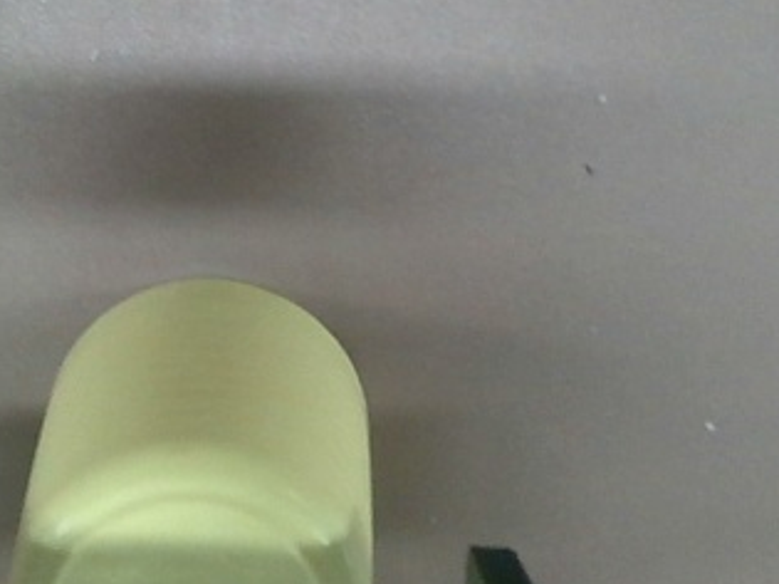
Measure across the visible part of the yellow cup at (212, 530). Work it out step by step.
Physical size ≈ 5.6 cm
Endpoints: (18, 530), (372, 530)
Apparent size = 372 - 18 = 354 px
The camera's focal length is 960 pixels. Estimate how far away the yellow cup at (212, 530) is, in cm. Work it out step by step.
Depth = focal length · physical size / apparent size = 960 · 5.6 / 354 = 15.2 cm
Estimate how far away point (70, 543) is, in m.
0.14
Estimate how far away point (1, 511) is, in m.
0.23
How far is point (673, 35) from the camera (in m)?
0.22
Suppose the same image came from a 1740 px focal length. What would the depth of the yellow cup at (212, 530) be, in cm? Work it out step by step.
Depth = focal length · physical size / apparent size = 1740 · 5.6 / 354 = 27.5 cm
